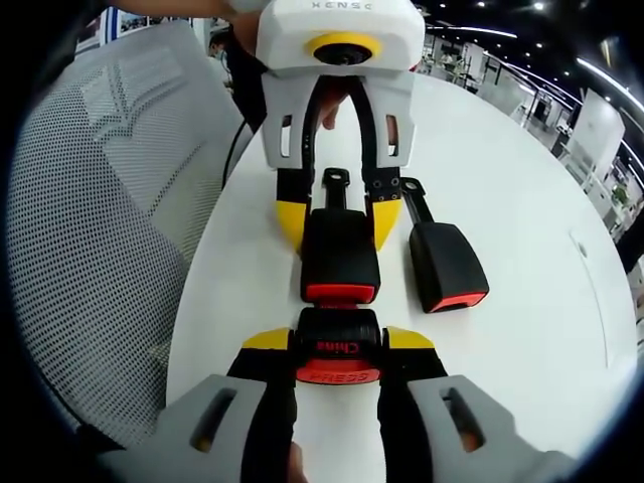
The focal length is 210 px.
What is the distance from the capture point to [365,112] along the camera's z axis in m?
0.117

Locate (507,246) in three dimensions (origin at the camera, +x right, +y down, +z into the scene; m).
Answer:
(0.222, 0.006, 0.196)

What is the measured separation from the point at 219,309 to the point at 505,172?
1.625 feet

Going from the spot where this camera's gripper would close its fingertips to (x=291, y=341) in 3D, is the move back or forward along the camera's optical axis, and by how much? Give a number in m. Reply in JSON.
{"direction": "back", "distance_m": 0.026}

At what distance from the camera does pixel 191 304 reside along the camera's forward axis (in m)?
0.138

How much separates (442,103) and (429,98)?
0.159 ft

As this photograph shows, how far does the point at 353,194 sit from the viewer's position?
223mm

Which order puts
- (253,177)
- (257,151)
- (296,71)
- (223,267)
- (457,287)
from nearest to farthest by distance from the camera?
1. (296,71)
2. (457,287)
3. (223,267)
4. (253,177)
5. (257,151)

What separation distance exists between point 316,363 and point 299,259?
3.49 inches

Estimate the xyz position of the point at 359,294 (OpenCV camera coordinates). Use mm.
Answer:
(20, 33, 130)

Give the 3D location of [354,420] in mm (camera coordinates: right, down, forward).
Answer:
(16, 112, 98)

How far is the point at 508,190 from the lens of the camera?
265 millimetres

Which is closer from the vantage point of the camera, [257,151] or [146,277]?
[146,277]

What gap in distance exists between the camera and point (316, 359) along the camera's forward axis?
0.340 ft

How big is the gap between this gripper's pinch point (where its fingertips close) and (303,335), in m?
0.024

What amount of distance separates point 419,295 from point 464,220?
0.124m

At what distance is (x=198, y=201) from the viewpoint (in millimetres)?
200

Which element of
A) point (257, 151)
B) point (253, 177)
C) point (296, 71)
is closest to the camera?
point (296, 71)

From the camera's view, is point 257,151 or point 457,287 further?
point 257,151

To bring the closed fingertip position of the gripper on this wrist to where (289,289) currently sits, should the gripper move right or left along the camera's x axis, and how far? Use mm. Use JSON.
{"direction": "left", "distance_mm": 33}

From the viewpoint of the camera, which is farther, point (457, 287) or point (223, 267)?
point (223, 267)

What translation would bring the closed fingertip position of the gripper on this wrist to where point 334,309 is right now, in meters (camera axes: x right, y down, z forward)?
(0.000, -0.020, 0.000)

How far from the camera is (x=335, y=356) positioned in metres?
0.103

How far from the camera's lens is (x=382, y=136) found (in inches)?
4.75

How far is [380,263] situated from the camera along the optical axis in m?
0.173

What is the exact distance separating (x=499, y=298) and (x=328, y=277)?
174mm

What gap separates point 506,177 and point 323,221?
38.2cm
